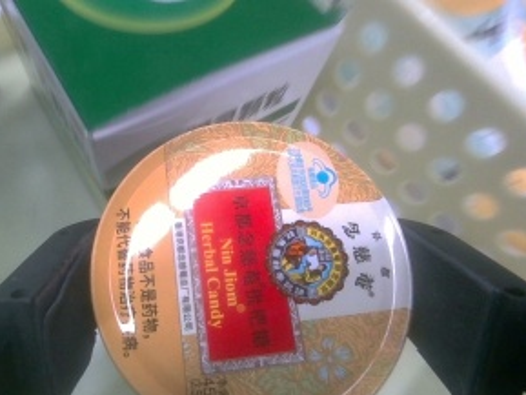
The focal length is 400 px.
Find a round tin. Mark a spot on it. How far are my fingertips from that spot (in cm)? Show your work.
Where the fingertips would meet: at (243, 241), depth ≈ 11.2 cm
Round tin: at (252, 277), depth ≈ 6.8 cm
Forward = object depth - fingertip depth = 6.8 - 11.2 = -4.4 cm
Right of the fingertips ≈ -0.3 cm
Down from the fingertips ≈ 0.4 cm
Distance = sqrt(forward^2 + right^2 + down^2) = sqrt((-4.4)^2 + (-0.3)^2 + 0.4^2) = 4.4 cm
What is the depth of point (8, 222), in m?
0.151
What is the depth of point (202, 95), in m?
0.096
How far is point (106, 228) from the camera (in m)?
0.070
